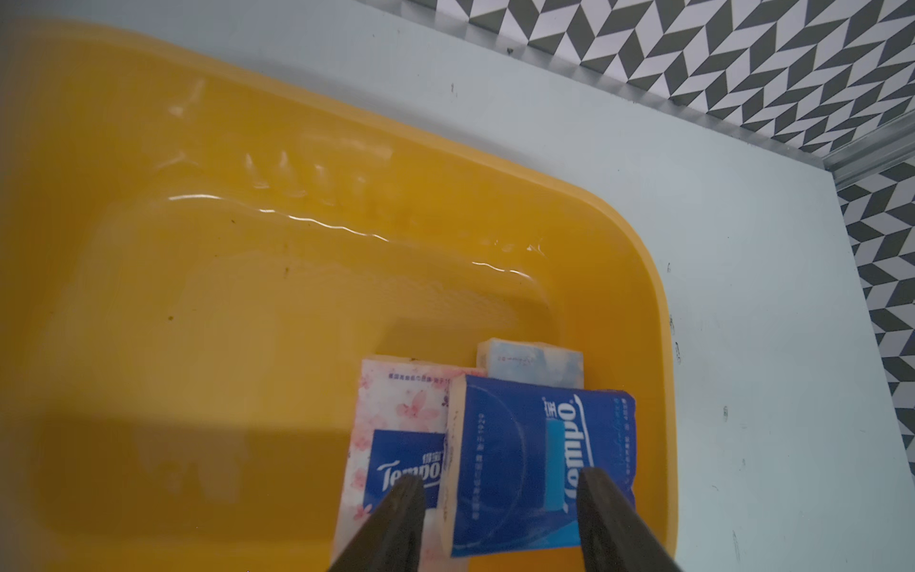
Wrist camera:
Quick one: fingertip distance to the pale blue pack at pixel (x=532, y=363)?
Answer:
The separation between the fingertips and the pale blue pack at pixel (x=532, y=363) measures 7.0 cm.
Quick one: fingertip distance to the storage box at pixel (x=198, y=306)?
Answer:
The separation between the fingertips and the storage box at pixel (x=198, y=306) measures 14.1 cm.
Quick one: fingertip distance to the dark blue pack at pixel (x=511, y=434)?
Answer:
The separation between the fingertips and the dark blue pack at pixel (x=511, y=434) measures 2.8 cm.
Quick one: fingertip distance to the pink-white pack at pixel (x=396, y=420)?
Answer:
The separation between the fingertips and the pink-white pack at pixel (x=396, y=420) measures 4.5 cm.
